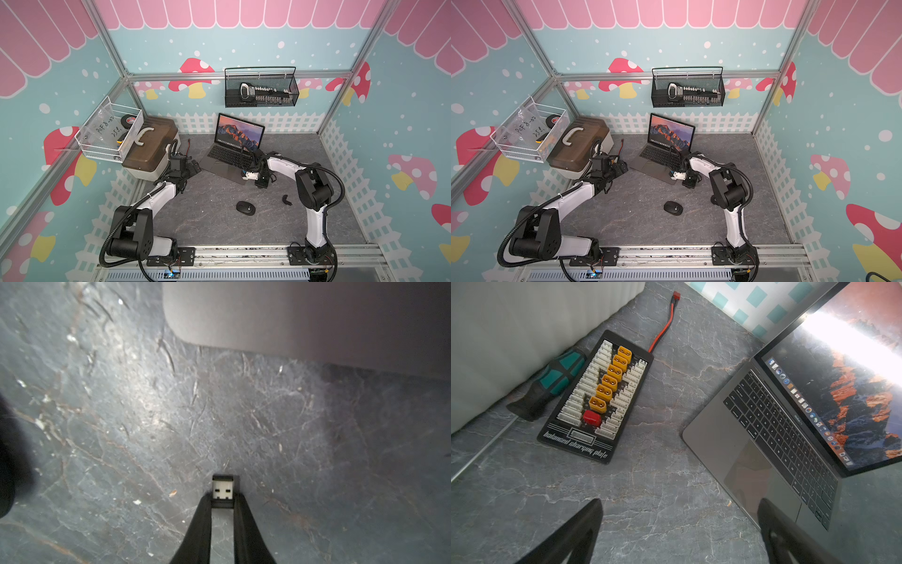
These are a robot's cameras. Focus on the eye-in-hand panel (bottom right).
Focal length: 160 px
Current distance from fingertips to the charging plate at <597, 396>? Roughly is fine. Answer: The separation between the fingertips and the charging plate at <597, 396> measures 0.14m.
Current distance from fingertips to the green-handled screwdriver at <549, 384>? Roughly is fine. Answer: The separation between the fingertips and the green-handled screwdriver at <549, 384> measures 0.16m.
